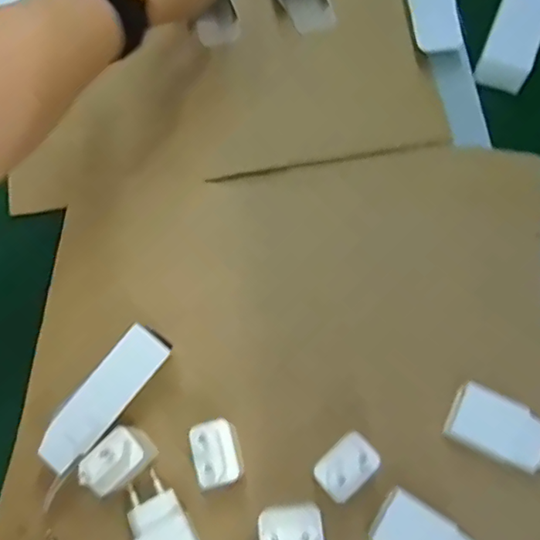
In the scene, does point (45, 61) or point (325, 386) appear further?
point (325, 386)

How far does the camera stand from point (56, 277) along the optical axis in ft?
1.45

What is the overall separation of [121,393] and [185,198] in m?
0.18

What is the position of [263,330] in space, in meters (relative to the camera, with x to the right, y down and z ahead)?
(-0.006, 0.054, 0.492)

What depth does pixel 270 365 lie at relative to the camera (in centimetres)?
48.5

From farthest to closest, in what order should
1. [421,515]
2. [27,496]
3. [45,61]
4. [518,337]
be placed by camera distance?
[518,337], [27,496], [421,515], [45,61]

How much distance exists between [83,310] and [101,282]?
0.03m

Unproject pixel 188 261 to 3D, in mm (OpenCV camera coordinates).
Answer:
(-72, -7, 478)

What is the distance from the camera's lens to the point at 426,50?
0.48 m

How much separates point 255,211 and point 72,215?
0.16 meters

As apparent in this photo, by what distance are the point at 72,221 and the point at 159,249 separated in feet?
0.25

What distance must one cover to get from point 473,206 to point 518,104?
0.10 metres

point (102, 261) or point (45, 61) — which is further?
point (102, 261)

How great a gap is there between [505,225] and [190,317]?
0.932ft

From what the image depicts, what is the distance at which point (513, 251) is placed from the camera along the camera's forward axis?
0.46m

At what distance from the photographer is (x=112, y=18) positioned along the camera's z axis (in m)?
0.34

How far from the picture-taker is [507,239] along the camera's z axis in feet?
1.53

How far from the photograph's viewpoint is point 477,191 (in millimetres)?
479

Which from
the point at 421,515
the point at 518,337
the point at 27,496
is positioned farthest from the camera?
the point at 518,337

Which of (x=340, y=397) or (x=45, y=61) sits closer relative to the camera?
(x=45, y=61)

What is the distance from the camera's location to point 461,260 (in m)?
0.48

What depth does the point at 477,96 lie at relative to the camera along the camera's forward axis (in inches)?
19.27

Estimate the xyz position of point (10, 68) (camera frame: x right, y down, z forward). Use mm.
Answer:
(-137, -107, 286)
